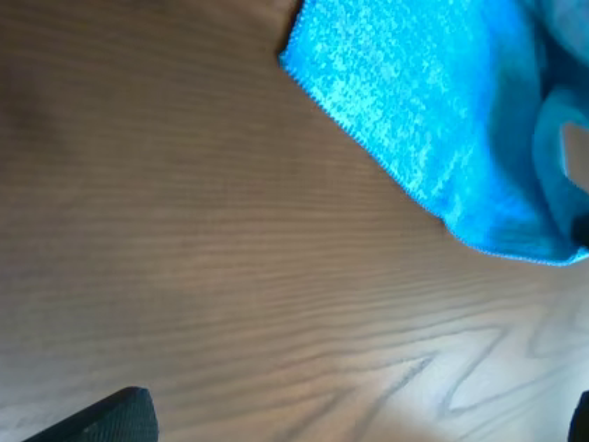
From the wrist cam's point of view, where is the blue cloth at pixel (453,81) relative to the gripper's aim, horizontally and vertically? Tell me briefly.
Move the gripper 6.2 cm right and 4.2 cm up.
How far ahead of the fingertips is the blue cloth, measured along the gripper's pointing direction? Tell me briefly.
Close to 24.5 cm.
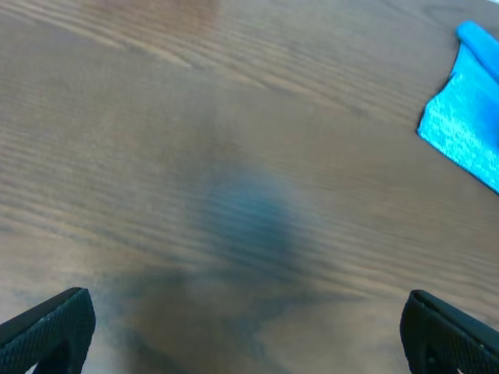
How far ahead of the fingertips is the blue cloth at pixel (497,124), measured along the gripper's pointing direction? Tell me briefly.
Close to 30.7 cm.
